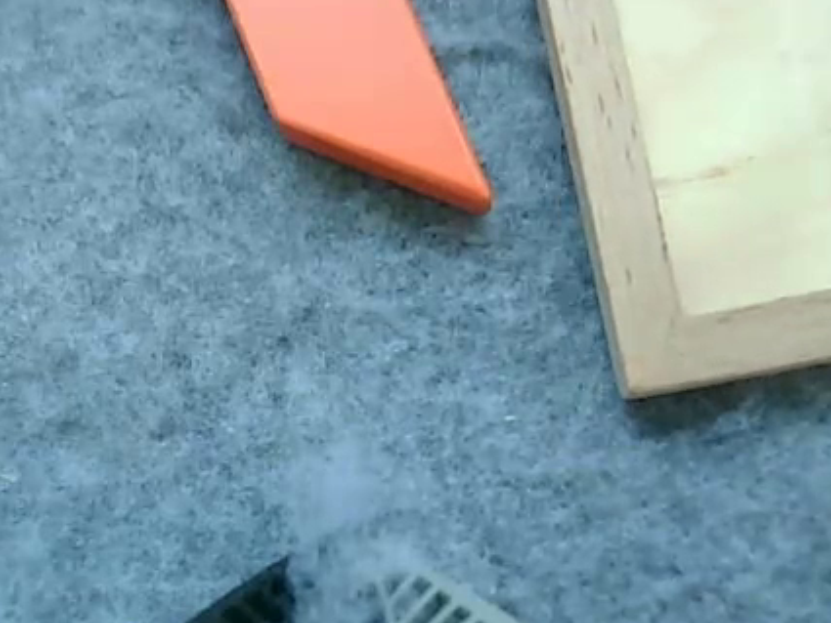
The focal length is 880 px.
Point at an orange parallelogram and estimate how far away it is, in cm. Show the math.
Position in the image: (350, 81)
Edges: (270, 110), (427, 44)
Size in pixels = sqrt((427 - 270)^2 + (110 - 44)^2) = 170 px
Real size ≈ 2.4 cm
Depth = focal length * real size / size in pixels = 880 * 2.4 / 170 = 12.4 cm
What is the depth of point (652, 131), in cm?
12.9
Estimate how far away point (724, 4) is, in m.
0.130
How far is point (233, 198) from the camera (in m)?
0.138
